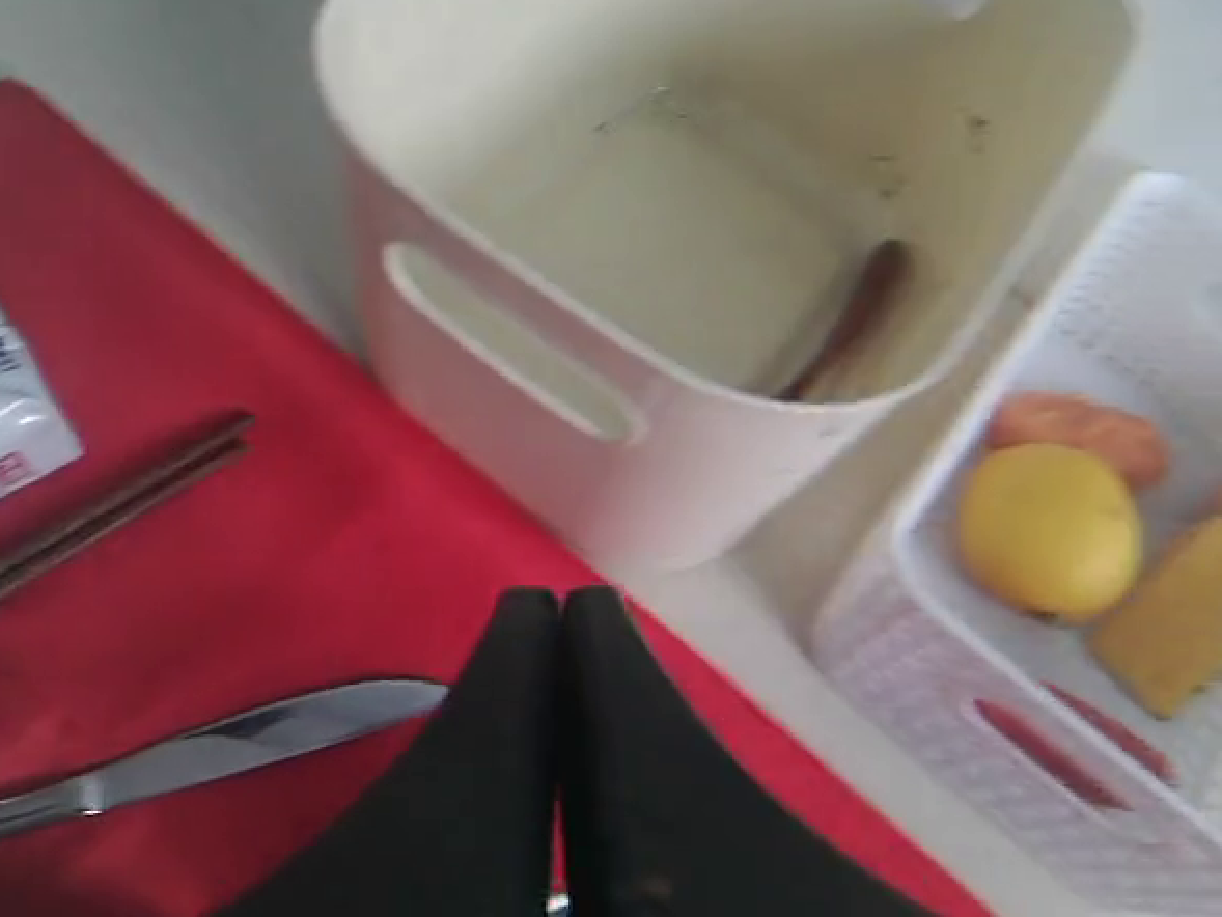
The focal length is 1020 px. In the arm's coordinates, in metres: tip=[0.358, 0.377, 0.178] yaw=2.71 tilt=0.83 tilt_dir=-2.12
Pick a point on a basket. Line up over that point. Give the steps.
Basket: at (633, 140)
Going straight down, the gripper lands at: (453, 801)
Offset right in the picture: about 0.068 m
Offset up in the picture: about 0.271 m
Picture right, in the arm's axes = (cos(yaw), sin(yaw)) = (cos(2.71), sin(2.71)) = (-0.908, 0.418)
Picture up, in the arm's axes = (-sin(yaw), cos(yaw)) = (-0.418, -0.908)
Move = offset right * picture right + offset up * picture up = 0.068 * (-0.908, 0.418) + 0.271 * (-0.418, -0.908) = (-0.175, -0.218) m
Target = tip + move = (0.358, 0.377) + (-0.175, -0.218) = (0.183, 0.159) m
Distance to move = sqrt((-0.175)^2 + (-0.218)^2) = 0.280 m
Lined up before the move (within 0.02 m)? 0.280 >= 0.02, so no
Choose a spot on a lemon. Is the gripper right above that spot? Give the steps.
Lemon: at (1048, 517)
Going straight down, the gripper lands at: (453, 801)
Offset right in the picture: about 0.183 m
Offset up in the picture: about 0.085 m
Picture right, in the arm's axes = (cos(yaw), sin(yaw)) = (cos(2.71), sin(2.71)) = (-0.908, 0.418)
Picture up, in the arm's axes = (-sin(yaw), cos(yaw)) = (-0.418, -0.908)
Move = offset right * picture right + offset up * picture up = 0.183 * (-0.908, 0.418) + 0.085 * (-0.418, -0.908) = (-0.202, -0.001) m
Target = tip + move = (0.358, 0.377) + (-0.202, -0.001) = (0.156, 0.376) m
Distance to move = sqrt((-0.202)^2 + (-0.001)^2) = 0.202 m
Lined up (within 0.02 m)? 0.202 >= 0.02, so no
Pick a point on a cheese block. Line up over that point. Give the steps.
Cheese block: at (1160, 642)
Going straight down, the gripper lands at: (453, 801)
Offset right in the picture: about 0.228 m
Offset up in the picture: about 0.051 m
Picture right, in the arm's axes = (cos(yaw), sin(yaw)) = (cos(2.71), sin(2.71)) = (-0.908, 0.418)
Picture up, in the arm's axes = (-sin(yaw), cos(yaw)) = (-0.418, -0.908)
Move = offset right * picture right + offset up * picture up = 0.228 * (-0.908, 0.418) + 0.051 * (-0.418, -0.908) = (-0.228, 0.049) m
Target = tip + move = (0.358, 0.377) + (-0.228, 0.049) = (0.130, 0.426) m
Distance to move = sqrt((-0.228)^2 + 0.049^2) = 0.233 m
Lined up before the move (within 0.02 m)? 0.233 >= 0.02, so no
